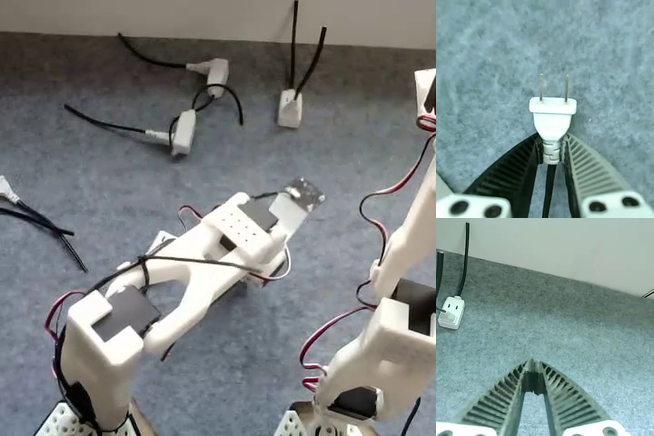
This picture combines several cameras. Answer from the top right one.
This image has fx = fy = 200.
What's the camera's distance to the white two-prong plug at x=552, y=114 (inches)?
I'd estimate 4.3 inches.
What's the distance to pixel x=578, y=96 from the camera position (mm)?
Depth: 115 millimetres.
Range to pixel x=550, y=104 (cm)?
It's about 10.8 centimetres away.
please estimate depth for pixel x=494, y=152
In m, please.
Around 0.135 metres.
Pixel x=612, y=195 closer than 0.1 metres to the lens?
yes
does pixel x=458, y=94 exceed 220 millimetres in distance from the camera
no
